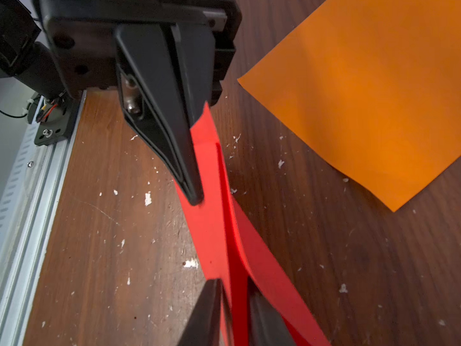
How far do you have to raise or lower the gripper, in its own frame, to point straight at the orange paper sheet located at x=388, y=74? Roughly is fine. Shift 7 cm up to line up.
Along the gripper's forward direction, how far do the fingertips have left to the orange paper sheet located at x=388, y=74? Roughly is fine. 14 cm along the approach axis.
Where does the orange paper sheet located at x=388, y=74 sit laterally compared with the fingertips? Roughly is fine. 14 cm to the right or so.
